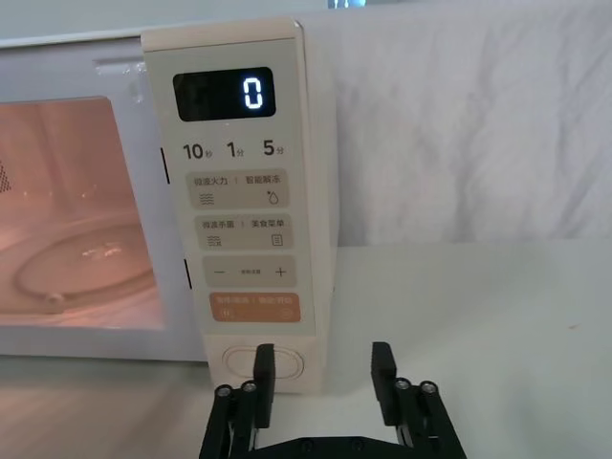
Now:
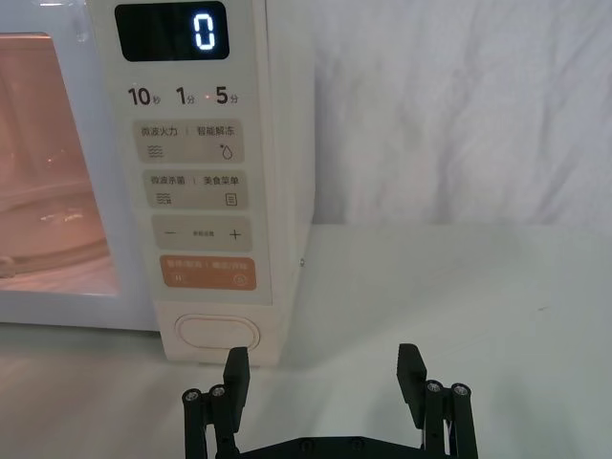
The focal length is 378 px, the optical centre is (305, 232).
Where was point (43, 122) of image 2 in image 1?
[78, 161]
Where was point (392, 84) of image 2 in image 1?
[409, 109]
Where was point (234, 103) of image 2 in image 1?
[280, 154]
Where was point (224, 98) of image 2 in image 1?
[270, 150]
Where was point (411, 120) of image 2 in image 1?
[429, 142]
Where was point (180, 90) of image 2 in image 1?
[230, 144]
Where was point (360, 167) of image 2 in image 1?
[381, 189]
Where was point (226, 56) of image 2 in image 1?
[272, 114]
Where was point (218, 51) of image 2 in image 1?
[265, 109]
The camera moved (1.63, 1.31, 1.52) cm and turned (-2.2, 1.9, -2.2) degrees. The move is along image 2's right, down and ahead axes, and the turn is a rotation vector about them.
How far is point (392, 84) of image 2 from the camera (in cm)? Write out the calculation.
In image 1: (409, 109)
Lens distortion: small
Corrected for the turn = (409, 109) rotated by (2.2, -1.9, 2.2) degrees = (402, 98)
Parallax in y = 98 - 84 = 14 px
Pixels from centre = 98 - 232 = -134 px
Depth = (focal length * move down - pixels from centre * move ahead) / parallax = (378 * 1.31 - (-134) * 1.52) / 14 = (495.18 - (-203.68)) / 14 = 698.86 / 14 = 49.9 cm
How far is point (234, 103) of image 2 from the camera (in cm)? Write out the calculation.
In image 1: (280, 154)
Lens distortion: small
Corrected for the turn = (280, 154) rotated by (2.2, -1.9, 2.2) degrees = (270, 137)
Parallax in x = 270 - 234 = 36 px
Pixels from centre = 270 - 305 = -35 px
Depth = (focal length * move right - pixels from centre * move ahead) / parallax = (378 * 1.63 - (-35) * 1.52) / 36 = (616.14 - (-53.2)) / 36 = 669.34 / 36 = 18.6 cm
